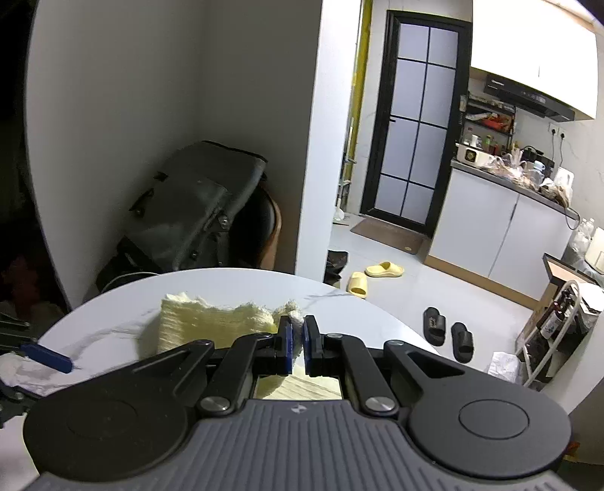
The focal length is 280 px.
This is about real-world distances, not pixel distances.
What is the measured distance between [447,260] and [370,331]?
67.86 inches

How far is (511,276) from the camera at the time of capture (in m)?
1.533

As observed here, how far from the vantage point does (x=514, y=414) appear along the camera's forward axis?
4.2cm

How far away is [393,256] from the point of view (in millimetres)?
1990

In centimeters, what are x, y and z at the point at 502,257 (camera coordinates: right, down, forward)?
(136.8, 1.2, 152.9)

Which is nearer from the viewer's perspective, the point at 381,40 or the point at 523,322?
the point at 523,322

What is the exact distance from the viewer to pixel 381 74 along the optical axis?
190.1cm

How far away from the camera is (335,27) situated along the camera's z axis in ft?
1.923

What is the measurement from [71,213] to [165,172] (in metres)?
0.328

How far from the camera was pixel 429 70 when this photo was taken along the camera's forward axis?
67.60 inches

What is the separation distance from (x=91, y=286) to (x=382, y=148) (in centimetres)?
228.7

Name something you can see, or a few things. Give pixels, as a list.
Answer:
- glass door [412,125]
- towel [215,321]

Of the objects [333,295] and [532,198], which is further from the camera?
[532,198]

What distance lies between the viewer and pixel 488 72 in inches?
47.46

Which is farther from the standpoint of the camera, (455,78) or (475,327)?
(455,78)

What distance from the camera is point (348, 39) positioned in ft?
2.187

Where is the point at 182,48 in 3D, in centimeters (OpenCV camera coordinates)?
(-39.4, -69.8, 69.2)

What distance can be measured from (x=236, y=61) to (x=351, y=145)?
1.722 meters
